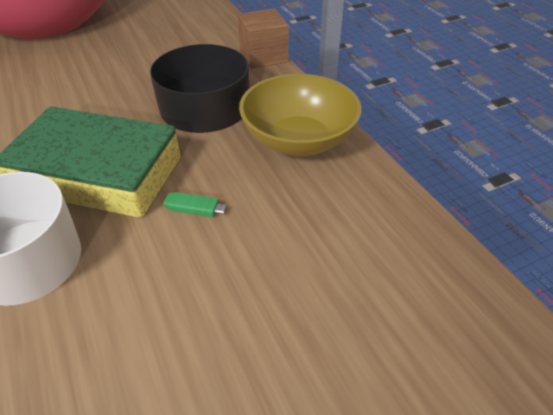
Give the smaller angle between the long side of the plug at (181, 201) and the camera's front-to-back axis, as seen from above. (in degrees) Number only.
78
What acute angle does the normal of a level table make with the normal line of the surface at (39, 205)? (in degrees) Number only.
87
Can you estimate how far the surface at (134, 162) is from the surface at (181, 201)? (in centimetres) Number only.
4.3
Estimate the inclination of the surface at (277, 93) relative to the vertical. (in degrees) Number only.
29
